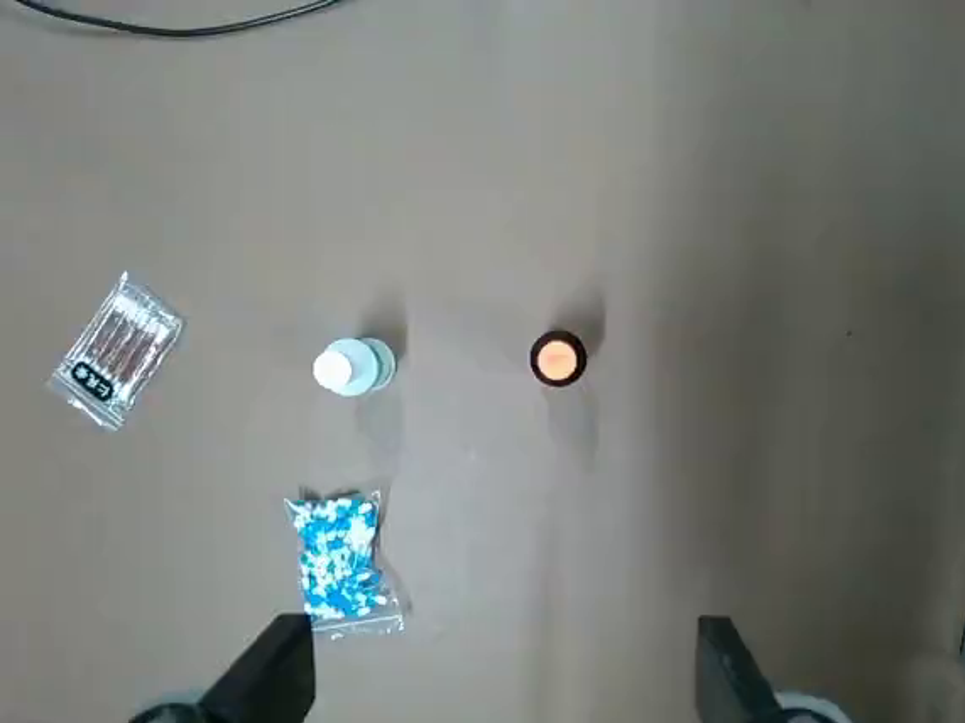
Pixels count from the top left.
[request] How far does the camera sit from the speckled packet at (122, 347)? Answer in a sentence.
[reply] From the viewpoint of this photo, the speckled packet at (122, 347) is 600 millimeters away.
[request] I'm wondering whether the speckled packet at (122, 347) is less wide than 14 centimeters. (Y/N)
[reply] Y
